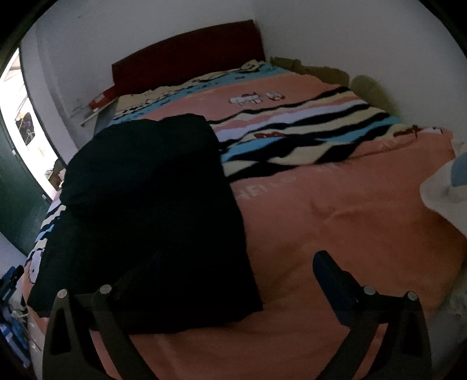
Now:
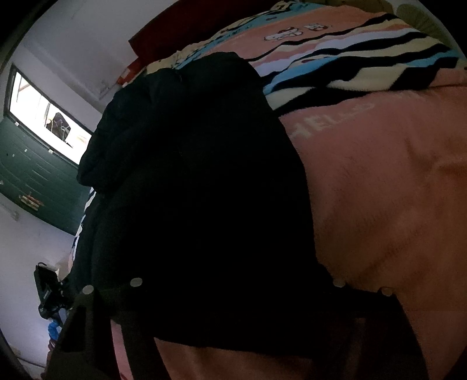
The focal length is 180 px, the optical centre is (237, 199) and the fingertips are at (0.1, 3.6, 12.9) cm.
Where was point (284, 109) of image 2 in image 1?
[234, 176]
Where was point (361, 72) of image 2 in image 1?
[295, 150]
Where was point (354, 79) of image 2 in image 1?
[289, 156]
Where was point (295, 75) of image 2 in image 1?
[246, 151]
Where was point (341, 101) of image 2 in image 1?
[275, 173]
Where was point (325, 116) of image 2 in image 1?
[260, 185]
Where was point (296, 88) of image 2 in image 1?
[245, 161]
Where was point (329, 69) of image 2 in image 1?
[271, 148]
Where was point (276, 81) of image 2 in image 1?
[231, 152]
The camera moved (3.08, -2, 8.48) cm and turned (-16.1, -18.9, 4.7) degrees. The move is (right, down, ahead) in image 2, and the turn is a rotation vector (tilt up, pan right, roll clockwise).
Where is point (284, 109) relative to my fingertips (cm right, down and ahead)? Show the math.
Match in image 1: (234, 176)
Lens distortion: too large to triangulate
Depth: about 17.7 cm
Right of the camera: about 5.2 cm
Down from the camera: about -10.0 cm
Offset = (right, down, depth) - fingertips = (5.2, -10.0, 17.7) - (0.1, 3.6, 12.9) = (5.1, -13.6, 4.8) cm
Between the fingers? no
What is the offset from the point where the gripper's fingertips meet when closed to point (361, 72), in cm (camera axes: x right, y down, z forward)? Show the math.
Match in image 1: (295, 150)
Lens distortion: too large to triangulate
Depth: about 14.1 cm
Right of the camera: about 15.6 cm
Down from the camera: about -16.0 cm
Offset = (right, down, depth) - fingertips = (15.6, -16.0, 14.1) - (0.1, 3.6, 12.9) = (15.5, -19.6, 1.2) cm
Between the fingers? no
